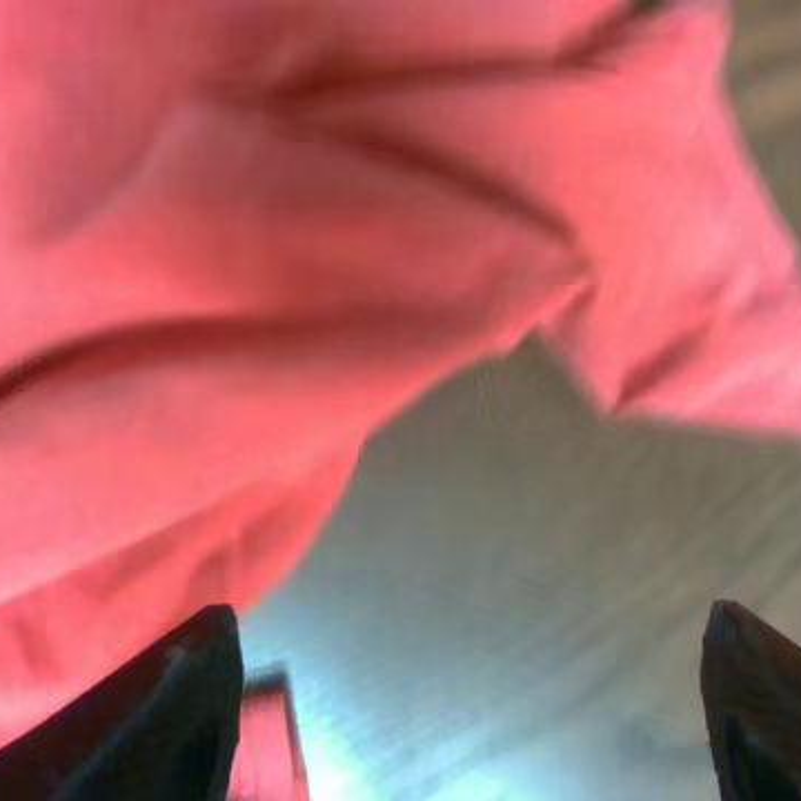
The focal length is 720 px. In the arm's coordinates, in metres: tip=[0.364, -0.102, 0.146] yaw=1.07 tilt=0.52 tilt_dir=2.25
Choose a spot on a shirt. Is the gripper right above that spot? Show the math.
Shirt: at (99, 292)
Spot straight below the gripper: (371, 519)
Gap right in the image: about -0.089 m
Gap up in the image: about 0.072 m
Image right, in the arm's axes = (cos(yaw), sin(yaw)) = (cos(1.07), sin(1.07)) = (0.480, 0.877)
Image up, in the arm's axes = (-sin(yaw), cos(yaw)) = (-0.877, 0.480)
Move = gap right * image right + gap up * image up = -0.089 * (0.480, 0.877) + 0.072 * (-0.877, 0.480) = (-0.106, -0.043) m
Goal = tip + move = (0.364, -0.102) + (-0.106, -0.043) = (0.258, -0.145) m
Length of the move = sqrt((-0.106)^2 + (-0.043)^2) = 0.114 m
Lined up (within 0.02 m)? 0.114 >= 0.02, so no
